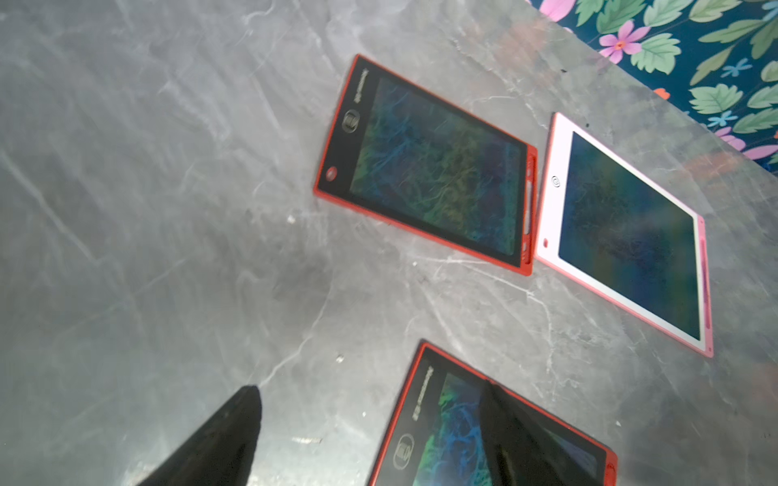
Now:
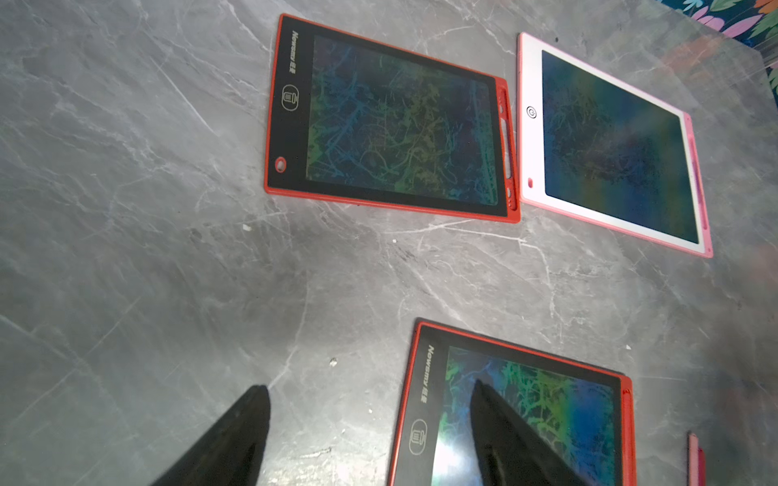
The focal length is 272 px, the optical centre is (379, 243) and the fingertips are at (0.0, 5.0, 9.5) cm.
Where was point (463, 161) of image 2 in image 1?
[488, 209]
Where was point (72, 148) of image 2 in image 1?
[168, 120]
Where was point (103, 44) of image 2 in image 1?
[213, 47]
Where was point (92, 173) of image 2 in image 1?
[179, 144]
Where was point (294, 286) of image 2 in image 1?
[320, 280]
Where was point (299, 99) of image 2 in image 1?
[357, 124]
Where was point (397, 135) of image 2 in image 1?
[434, 172]
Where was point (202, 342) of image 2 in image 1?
[232, 308]
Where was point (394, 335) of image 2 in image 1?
[399, 348]
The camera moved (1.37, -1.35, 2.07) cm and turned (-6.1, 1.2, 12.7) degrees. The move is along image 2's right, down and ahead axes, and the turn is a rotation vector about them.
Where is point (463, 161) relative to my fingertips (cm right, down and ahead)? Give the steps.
Match in image 1: (488, 209)
Lens distortion: small
Without the rotation = (488, 209) rotated by (6.1, -1.2, -12.7) degrees = (470, 157)
Disparity in x = 470 − 463 = 7 px, too small to triangulate
Depth ≈ 24.7 cm
Right of the camera ≈ 7.7 cm
Down from the camera ≈ -7.0 cm
Offset = (right, down, depth) − fingertips = (7.7, -7.0, 24.7) − (0.0, 5.0, 9.5) = (7.7, -12.0, 15.2) cm
Is that point where the fingertips would close? no
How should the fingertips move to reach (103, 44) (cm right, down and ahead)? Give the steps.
Match in image 1: (213, 47)
Lens distortion: small, but non-square pixels can throw off triangulation
Depth ≈ 18.2 cm
Right of the camera ≈ -18.5 cm
Down from the camera ≈ -12.5 cm
Offset = (right, down, depth) − fingertips = (-18.5, -12.5, 18.2) − (0.0, 5.0, 9.5) = (-18.5, -17.5, 8.7) cm
Is that point where the fingertips would close? no
